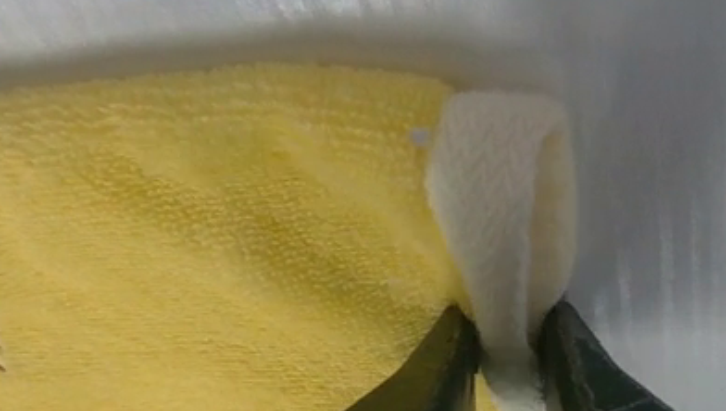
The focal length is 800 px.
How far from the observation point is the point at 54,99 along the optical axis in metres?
0.130

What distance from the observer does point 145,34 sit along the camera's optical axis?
122 mm

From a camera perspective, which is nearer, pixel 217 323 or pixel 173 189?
pixel 173 189

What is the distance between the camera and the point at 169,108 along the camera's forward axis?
0.409 feet

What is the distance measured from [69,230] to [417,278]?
58 millimetres

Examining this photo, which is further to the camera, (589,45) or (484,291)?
(484,291)

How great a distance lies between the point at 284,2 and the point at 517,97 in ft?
0.112

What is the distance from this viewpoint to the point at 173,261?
0.146 metres

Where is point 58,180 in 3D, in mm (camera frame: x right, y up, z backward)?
(-47, 4, -136)

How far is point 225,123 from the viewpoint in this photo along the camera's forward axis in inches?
4.86

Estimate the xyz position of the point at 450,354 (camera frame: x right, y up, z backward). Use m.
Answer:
(0.013, -0.021, -0.113)

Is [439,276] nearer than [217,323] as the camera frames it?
Yes

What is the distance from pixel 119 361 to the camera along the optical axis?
0.174 m

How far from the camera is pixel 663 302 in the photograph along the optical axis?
0.137m

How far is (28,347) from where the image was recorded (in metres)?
0.176

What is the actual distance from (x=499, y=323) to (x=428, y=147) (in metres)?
0.036

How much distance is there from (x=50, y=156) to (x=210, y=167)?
0.96 inches

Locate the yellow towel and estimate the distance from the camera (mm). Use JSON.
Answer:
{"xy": [143, 243], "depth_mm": 143}
